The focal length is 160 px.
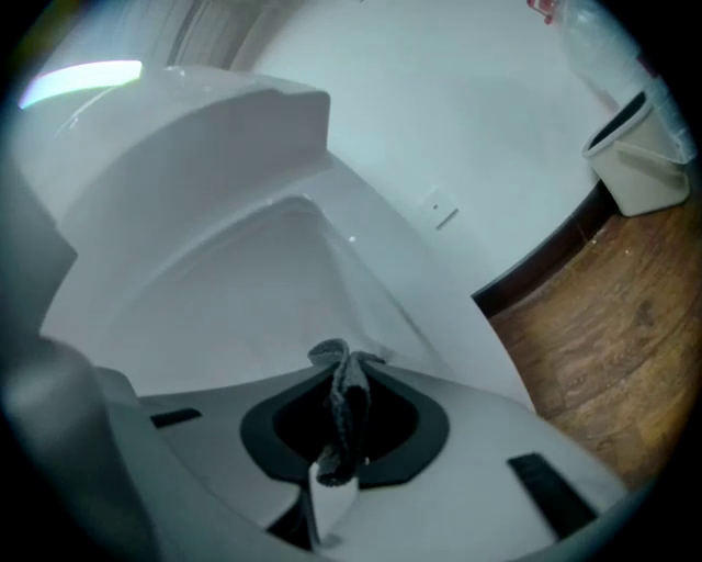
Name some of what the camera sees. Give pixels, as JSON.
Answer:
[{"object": "small grey woven cloth", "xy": [348, 407]}, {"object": "white plastic water dispenser cabinet", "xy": [252, 276]}]

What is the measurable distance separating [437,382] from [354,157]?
684mm

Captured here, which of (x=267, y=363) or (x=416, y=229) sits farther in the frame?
(x=416, y=229)

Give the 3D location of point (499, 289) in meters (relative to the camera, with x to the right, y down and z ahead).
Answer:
(0.441, 0.024, 0.395)

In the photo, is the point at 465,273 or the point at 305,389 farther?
the point at 465,273

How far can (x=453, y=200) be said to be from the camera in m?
0.409

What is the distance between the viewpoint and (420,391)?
0.218ft

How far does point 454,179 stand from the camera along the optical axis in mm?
388

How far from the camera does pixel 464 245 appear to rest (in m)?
0.432

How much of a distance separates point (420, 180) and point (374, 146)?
0.678 ft

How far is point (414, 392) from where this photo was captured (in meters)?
0.066

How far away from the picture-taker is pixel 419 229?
49.6 centimetres

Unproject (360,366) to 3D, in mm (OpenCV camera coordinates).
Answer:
(6, 53, 96)

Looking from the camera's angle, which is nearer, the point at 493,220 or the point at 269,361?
the point at 269,361

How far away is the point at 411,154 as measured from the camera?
426 mm

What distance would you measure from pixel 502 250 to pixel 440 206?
224mm

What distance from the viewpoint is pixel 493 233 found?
0.374 meters

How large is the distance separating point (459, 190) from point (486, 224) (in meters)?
0.124
